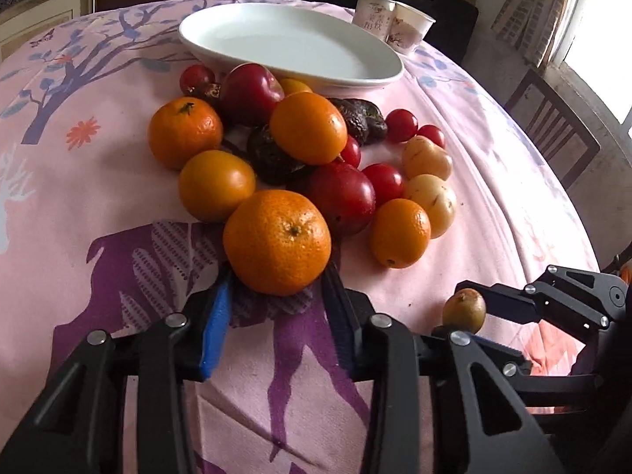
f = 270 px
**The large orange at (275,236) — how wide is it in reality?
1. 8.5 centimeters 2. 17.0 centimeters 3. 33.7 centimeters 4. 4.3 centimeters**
4

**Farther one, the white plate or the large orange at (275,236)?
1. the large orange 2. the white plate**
2

